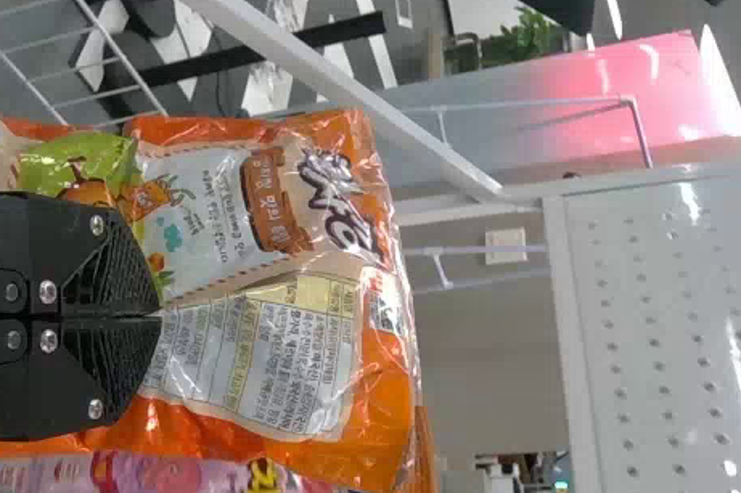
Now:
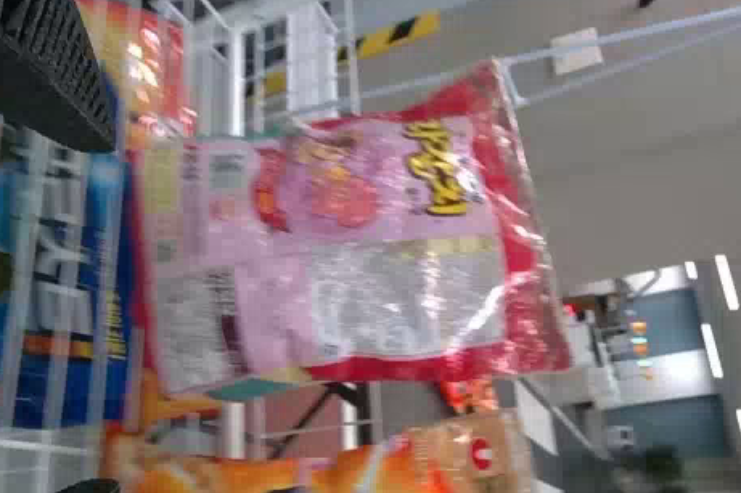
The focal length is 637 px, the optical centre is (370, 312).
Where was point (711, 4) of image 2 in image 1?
hidden
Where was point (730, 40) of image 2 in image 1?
hidden
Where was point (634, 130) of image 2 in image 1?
[545, 327]
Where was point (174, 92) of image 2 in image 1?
hidden
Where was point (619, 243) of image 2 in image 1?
[530, 422]
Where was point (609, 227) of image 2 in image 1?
[521, 406]
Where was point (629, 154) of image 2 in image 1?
[539, 348]
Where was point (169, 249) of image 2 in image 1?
out of view
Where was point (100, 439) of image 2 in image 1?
out of view
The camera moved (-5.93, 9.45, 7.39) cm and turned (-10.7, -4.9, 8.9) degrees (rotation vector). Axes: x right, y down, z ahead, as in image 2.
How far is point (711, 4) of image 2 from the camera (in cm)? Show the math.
Match in image 1: hidden, so can't triangulate
Estimated depth ~ 154.1 cm
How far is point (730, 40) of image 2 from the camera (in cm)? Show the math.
Match in image 1: hidden, so can't triangulate
Estimated depth ~ 146.6 cm
